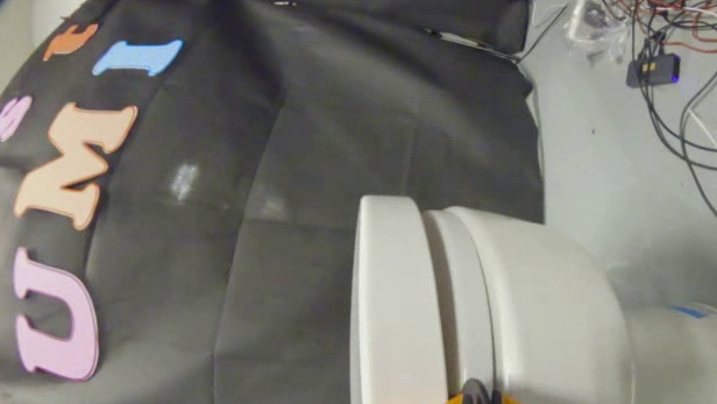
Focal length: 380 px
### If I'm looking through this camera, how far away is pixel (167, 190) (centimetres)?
74.6 centimetres

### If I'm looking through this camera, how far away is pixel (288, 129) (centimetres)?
85.6 centimetres

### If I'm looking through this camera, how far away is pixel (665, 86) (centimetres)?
42.2 centimetres

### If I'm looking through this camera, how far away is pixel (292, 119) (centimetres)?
87.1 centimetres

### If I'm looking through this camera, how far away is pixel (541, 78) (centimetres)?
90.8 centimetres

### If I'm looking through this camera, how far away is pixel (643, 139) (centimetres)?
48.0 centimetres

